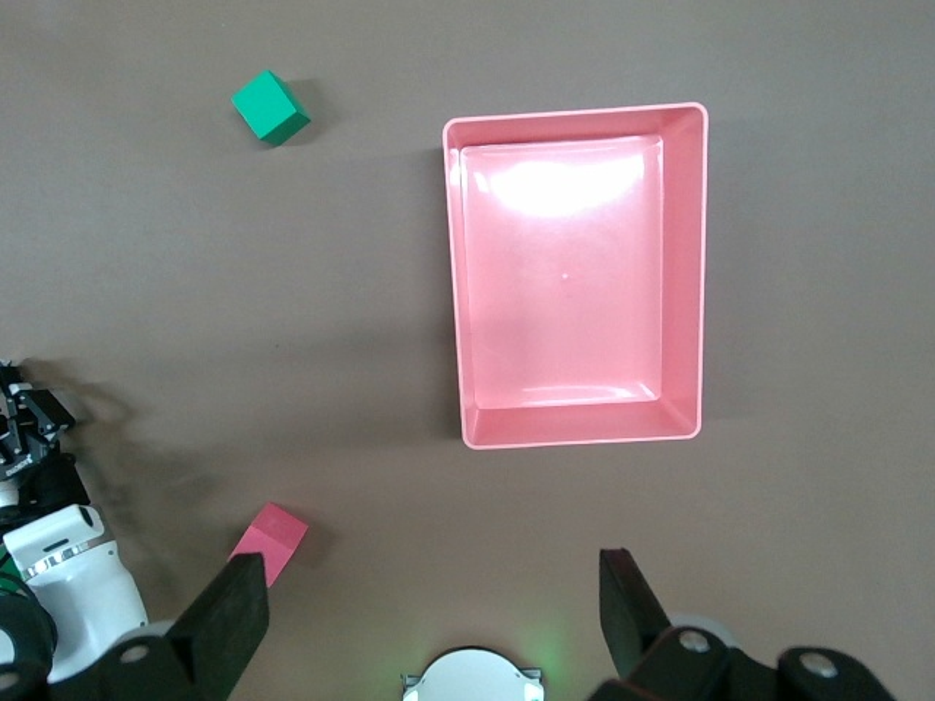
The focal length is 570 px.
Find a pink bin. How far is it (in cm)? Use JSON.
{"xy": [576, 208], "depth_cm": 62.1}
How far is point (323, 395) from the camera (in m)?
0.676
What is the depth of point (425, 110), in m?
0.604
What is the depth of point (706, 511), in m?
0.694
